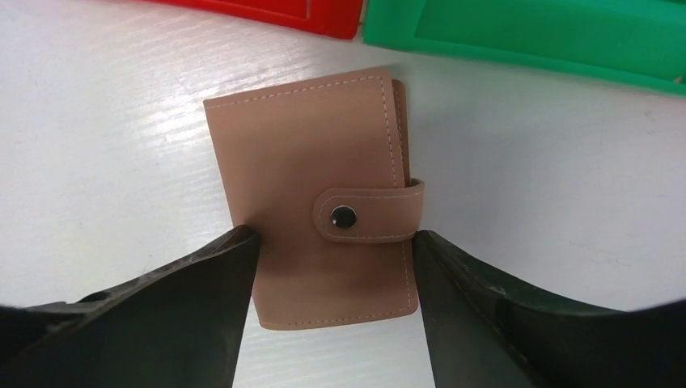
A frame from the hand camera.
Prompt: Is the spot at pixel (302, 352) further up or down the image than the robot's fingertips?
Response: The spot at pixel (302, 352) is further down in the image.

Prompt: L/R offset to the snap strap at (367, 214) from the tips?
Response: Roughly 13 millimetres right.

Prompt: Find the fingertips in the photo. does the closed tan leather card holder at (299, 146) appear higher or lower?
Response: In the photo, the closed tan leather card holder at (299, 146) appears higher than the fingertips.

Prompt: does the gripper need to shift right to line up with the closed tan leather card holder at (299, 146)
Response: no

